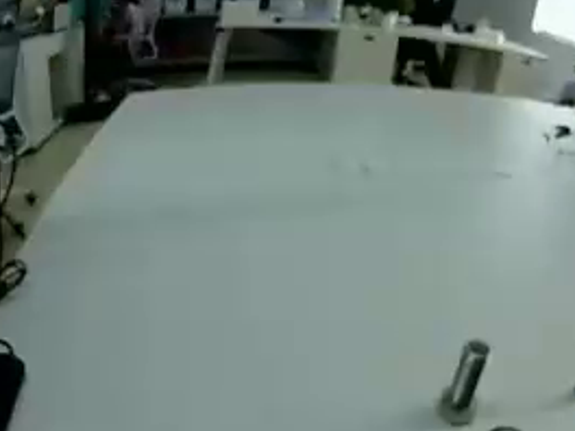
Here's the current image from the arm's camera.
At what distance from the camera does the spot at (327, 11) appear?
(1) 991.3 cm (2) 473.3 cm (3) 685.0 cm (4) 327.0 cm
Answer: 4
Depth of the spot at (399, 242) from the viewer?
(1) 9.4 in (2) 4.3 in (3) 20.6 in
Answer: 3
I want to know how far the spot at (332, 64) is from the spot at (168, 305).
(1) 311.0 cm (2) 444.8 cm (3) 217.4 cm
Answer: 1
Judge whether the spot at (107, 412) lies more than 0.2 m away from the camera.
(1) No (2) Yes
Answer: 2
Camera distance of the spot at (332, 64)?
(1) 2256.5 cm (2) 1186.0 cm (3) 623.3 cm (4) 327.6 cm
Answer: 4
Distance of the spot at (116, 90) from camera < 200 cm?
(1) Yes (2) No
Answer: 2
